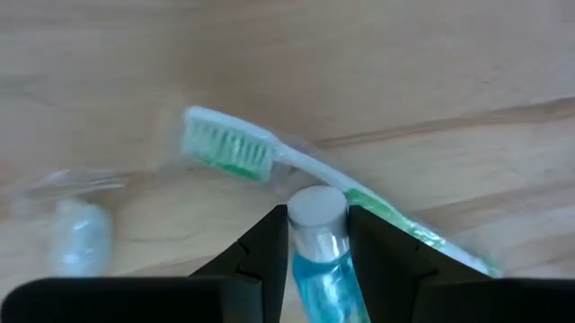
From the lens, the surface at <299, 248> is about 10.4 cm away.
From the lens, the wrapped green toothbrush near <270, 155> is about 10.1 cm away.
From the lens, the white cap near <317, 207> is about 10.3 cm away.
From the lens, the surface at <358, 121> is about 10.6 cm away.
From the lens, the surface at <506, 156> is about 12.9 cm away.
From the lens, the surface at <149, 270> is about 12.4 cm away.
